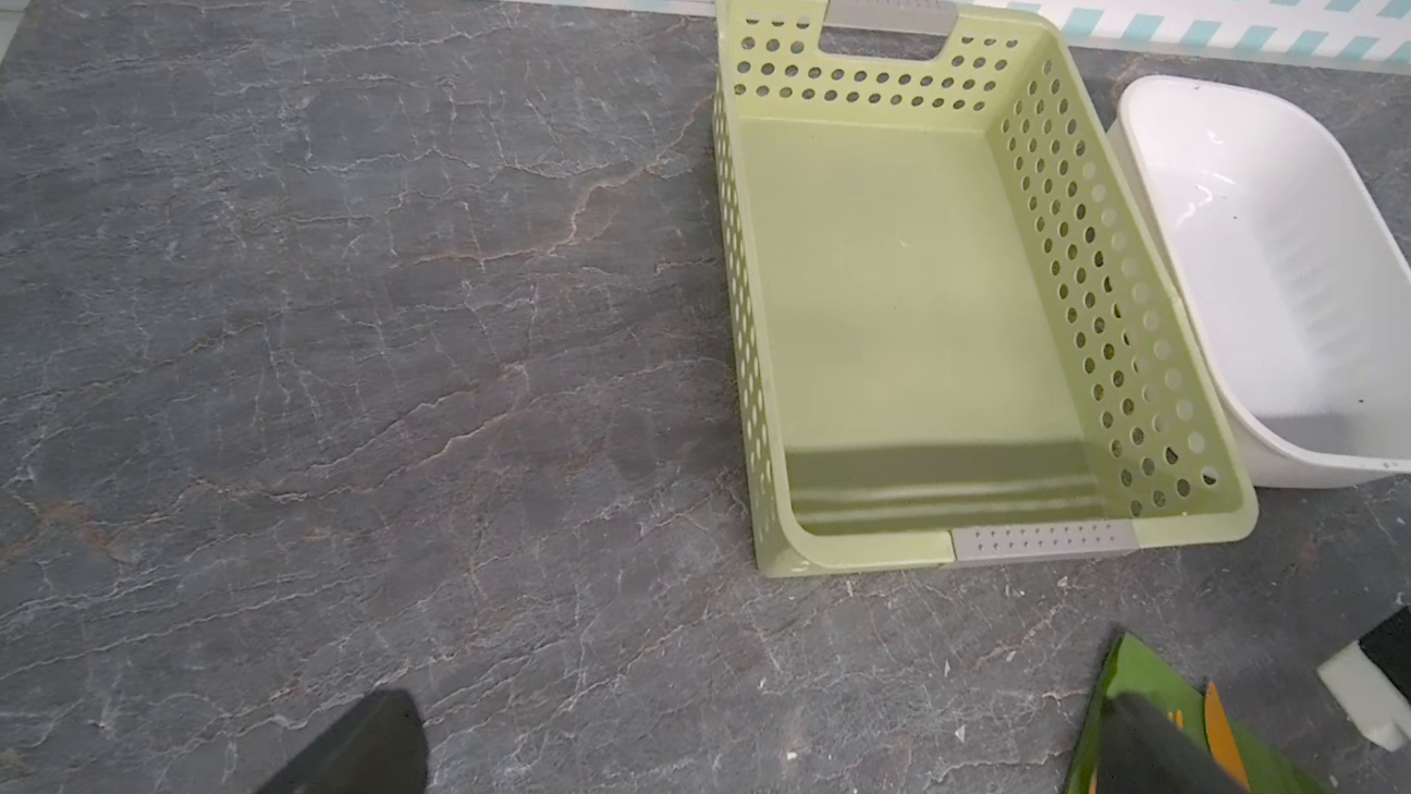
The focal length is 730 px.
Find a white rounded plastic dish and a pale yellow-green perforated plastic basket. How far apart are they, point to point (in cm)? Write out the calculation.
White rounded plastic dish: at (1332, 358), depth ≈ 45.8 cm
Pale yellow-green perforated plastic basket: at (976, 386), depth ≈ 40.3 cm
Gap in the image plane ≈ 24.0 cm
Depth gap = 45.8 − 40.3 = 5.5 cm
Distance = √(gap in the image plane² + depth gap²) = √(24.0² + 5.5²) = 24.6 cm
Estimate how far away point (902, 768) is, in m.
0.310
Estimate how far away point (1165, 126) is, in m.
0.493
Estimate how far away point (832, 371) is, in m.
0.389
